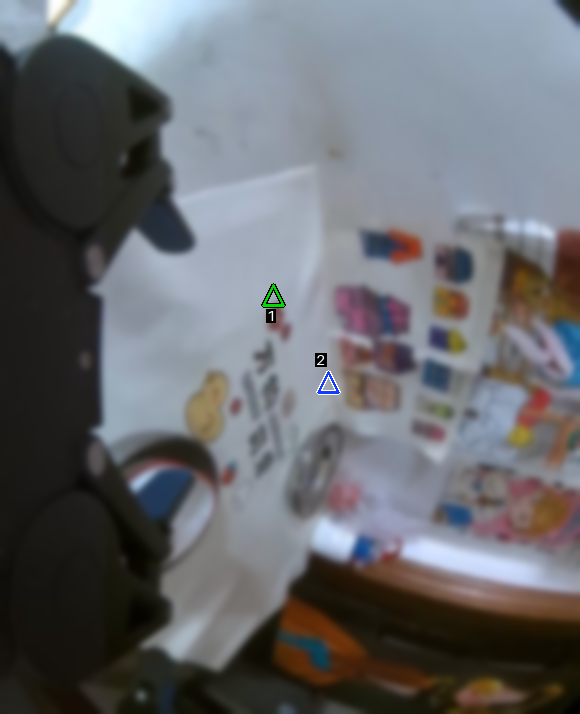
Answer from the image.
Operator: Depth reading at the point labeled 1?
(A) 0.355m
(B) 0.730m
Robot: (A) 0.355m
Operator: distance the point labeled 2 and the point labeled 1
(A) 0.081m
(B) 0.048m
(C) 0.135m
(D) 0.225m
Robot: (D) 0.225m
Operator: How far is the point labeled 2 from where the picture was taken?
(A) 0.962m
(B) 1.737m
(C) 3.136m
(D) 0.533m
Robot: (D) 0.533m
